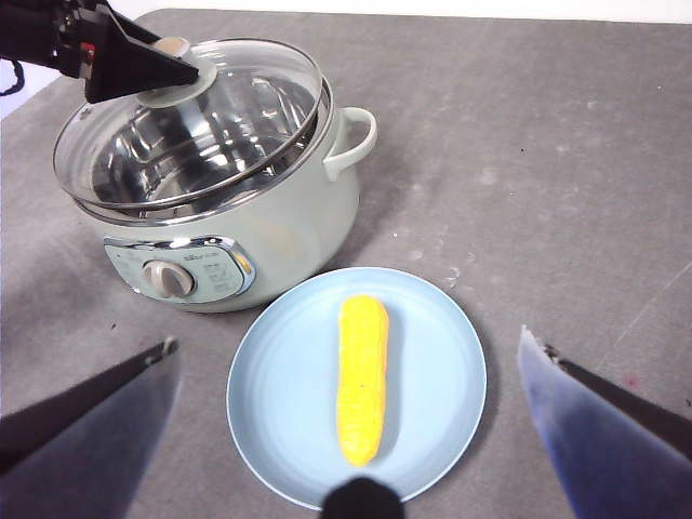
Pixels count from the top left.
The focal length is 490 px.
Operator: In a mirror-image copy of this photo, is the corn located at [363, 321] to the right or left of the lid located at [125, 154]?
Robot: left
Operator: If a robot told to pick up whichever of the corn located at [363, 321] or the lid located at [125, 154] is on the left grabbed the wrong one, which did it grab?
Robot: the corn
